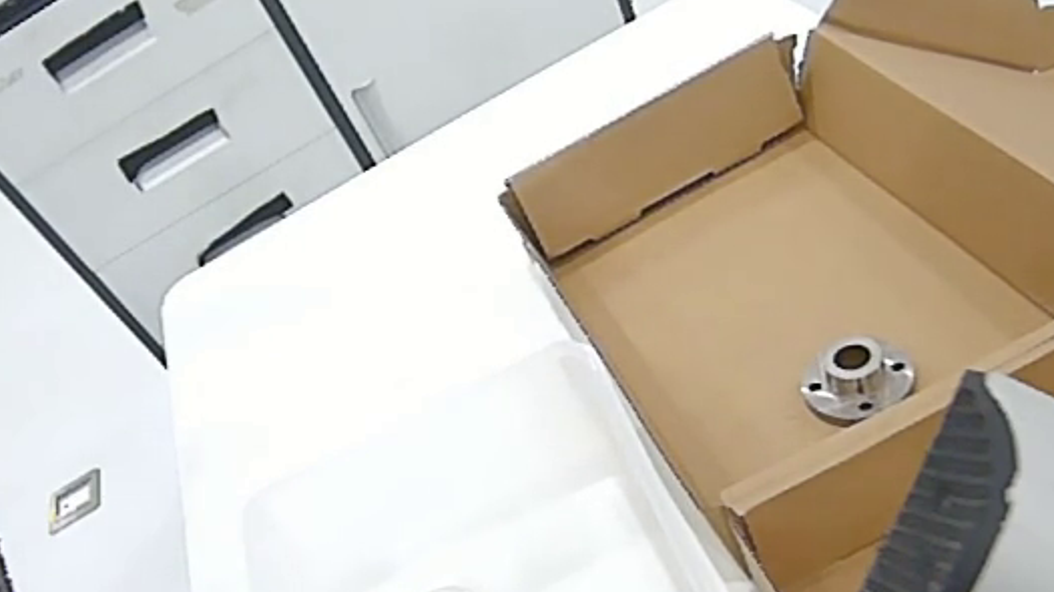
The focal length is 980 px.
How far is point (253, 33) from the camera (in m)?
1.046
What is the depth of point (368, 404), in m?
0.665
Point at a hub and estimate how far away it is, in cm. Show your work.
Pixel: (846, 378)
Edge pixels: (810, 407), (899, 353)
Apparent size = sqrt((899 - 810)^2 + (407 - 353)^2) = 104 px
Actual size: about 5.4 cm
Distance from the camera = focal length * actual size / apparent size = 980 * 5.4 / 104 = 50.9 cm
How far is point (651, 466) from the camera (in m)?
0.522
